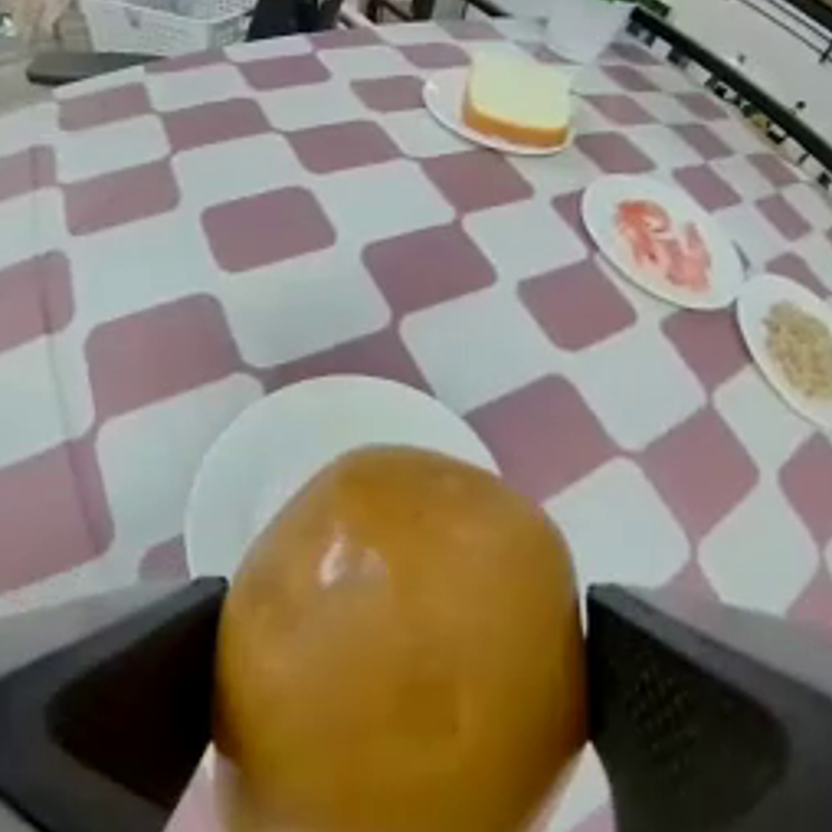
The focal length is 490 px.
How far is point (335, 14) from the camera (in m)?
0.767
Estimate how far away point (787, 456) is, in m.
0.289
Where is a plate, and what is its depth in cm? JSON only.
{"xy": [286, 450], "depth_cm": 23.5}
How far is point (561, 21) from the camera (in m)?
0.529
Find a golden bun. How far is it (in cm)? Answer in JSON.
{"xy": [397, 640], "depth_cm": 6.3}
